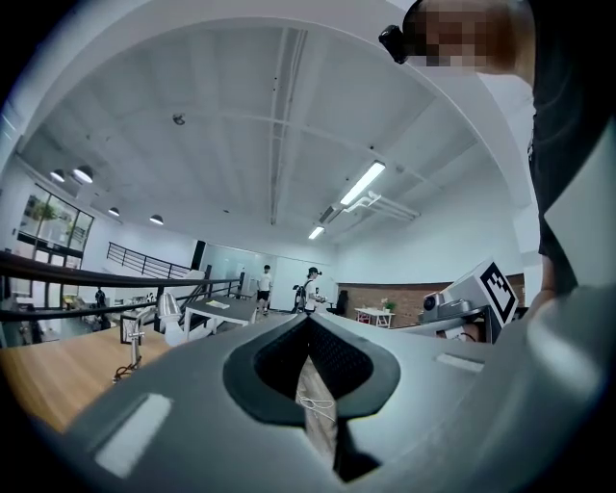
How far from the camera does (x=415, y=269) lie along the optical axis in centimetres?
247.9

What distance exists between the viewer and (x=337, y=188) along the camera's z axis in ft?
10.557

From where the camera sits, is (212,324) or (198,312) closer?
(198,312)

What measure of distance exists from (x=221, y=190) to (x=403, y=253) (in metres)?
5.334

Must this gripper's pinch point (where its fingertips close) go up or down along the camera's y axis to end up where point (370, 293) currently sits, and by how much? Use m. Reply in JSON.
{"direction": "down", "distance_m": 1.390}

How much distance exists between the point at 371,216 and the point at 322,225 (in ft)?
4.513

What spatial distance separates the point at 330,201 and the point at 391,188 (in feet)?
5.270

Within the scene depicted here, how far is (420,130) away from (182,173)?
5562mm

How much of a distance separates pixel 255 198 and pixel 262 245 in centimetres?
190.6

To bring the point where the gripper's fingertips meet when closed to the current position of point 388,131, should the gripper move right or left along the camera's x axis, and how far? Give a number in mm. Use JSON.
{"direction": "right", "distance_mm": 1198}

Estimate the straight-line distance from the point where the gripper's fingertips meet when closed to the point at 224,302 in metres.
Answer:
2.348

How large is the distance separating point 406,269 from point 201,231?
6.789 metres

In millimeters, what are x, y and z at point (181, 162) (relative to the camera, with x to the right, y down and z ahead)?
(-3284, -2102, 2817)

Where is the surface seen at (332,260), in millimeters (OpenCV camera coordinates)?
(1089, 770, 6026)

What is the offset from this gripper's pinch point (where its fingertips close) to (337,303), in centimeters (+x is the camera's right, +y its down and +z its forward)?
(113.6, 224.9, 500.8)

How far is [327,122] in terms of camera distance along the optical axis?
69.75 inches

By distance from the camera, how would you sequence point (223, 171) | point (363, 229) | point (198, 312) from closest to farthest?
point (198, 312)
point (223, 171)
point (363, 229)

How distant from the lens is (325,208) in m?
4.185

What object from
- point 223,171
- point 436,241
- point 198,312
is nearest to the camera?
point 198,312

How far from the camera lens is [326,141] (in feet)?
6.895

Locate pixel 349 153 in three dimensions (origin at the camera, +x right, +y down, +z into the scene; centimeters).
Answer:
(74.9, -154.0, 224.1)

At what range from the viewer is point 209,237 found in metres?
5.123

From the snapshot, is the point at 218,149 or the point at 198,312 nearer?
the point at 198,312

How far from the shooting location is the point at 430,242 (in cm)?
221.7

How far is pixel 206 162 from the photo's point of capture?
2.910 metres

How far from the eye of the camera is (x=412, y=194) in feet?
8.421
